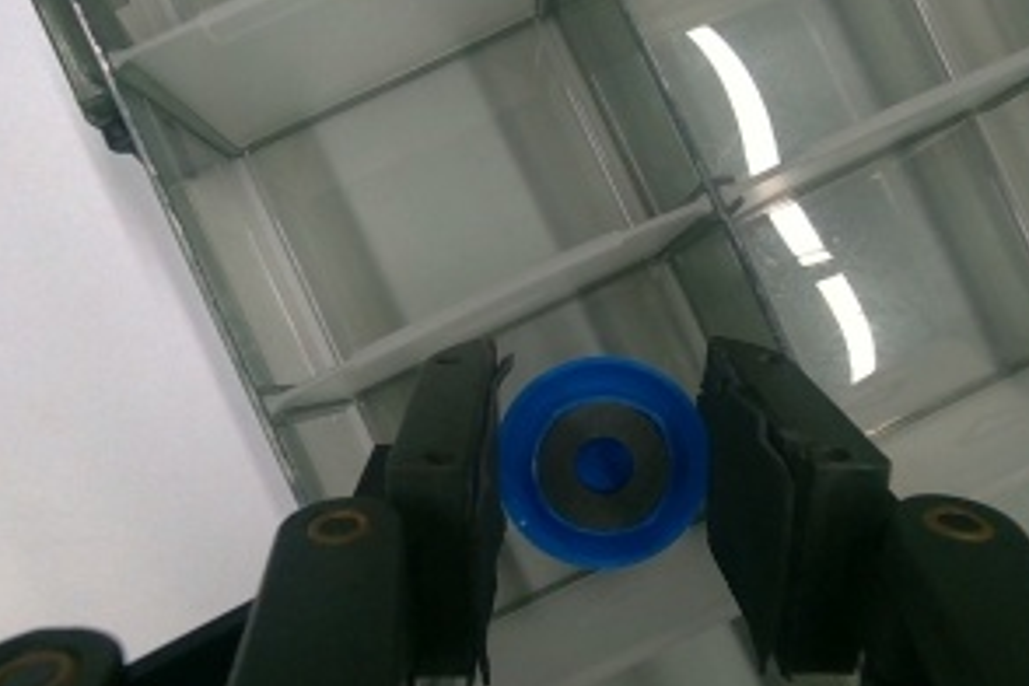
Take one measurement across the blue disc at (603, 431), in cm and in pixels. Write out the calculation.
True span ≈ 2.5 cm
Endpoints: (603, 358), (603, 565)
Span in pixels = 565 - 358 = 207 px
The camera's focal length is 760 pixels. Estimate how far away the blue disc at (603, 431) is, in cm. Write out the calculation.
Distance from the camera = focal length × true span / span in pixels = 760 × 2.5 / 207 = 9.2 cm
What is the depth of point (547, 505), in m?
0.092
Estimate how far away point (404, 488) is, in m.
0.068
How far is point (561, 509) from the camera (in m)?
0.092
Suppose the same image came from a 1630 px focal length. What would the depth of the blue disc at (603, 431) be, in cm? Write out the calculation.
Distance from the camera = focal length × true span / span in pixels = 1630 × 2.5 / 207 = 19.7 cm
